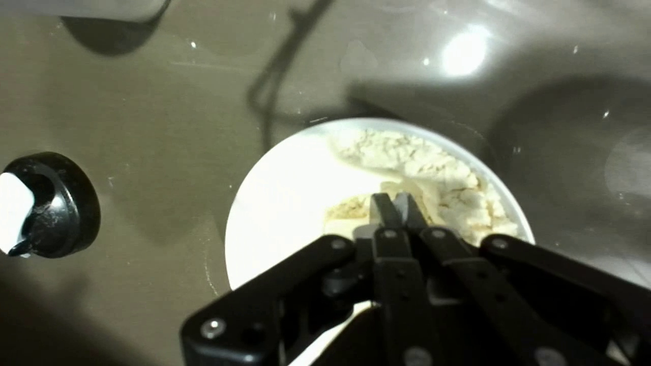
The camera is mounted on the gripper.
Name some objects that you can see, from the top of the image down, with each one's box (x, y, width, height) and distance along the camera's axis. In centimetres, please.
- white plate: [225, 118, 309, 248]; 20.3 cm
- white flour: [327, 130, 191, 116]; 18.2 cm
- black plastic cap: [4, 152, 97, 106]; 31.6 cm

